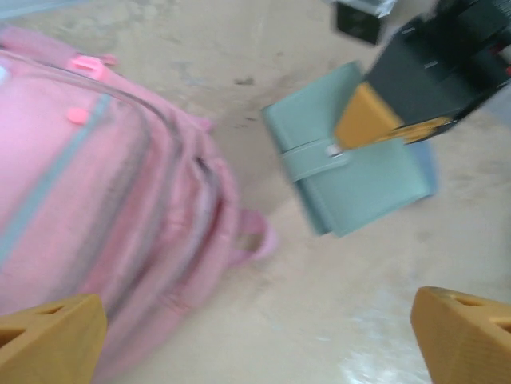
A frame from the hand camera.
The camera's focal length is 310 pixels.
To find the teal strip at pixel (x=13, y=232) in the image after spotting the pink strap at pixel (x=254, y=223), should I look right or left? Left.
Would the camera flash's light be weaker by the time it reached the pink strap at pixel (x=254, y=223) than at the teal strip at pixel (x=13, y=232)? Yes.
Turned upside down by a half turn, would the image show the teal strip at pixel (x=13, y=232) in its left half? No.
Suppose someone insists the teal strip at pixel (x=13, y=232) is not closer to the camera than the pink strap at pixel (x=254, y=223). Are they wrong or right? Wrong.
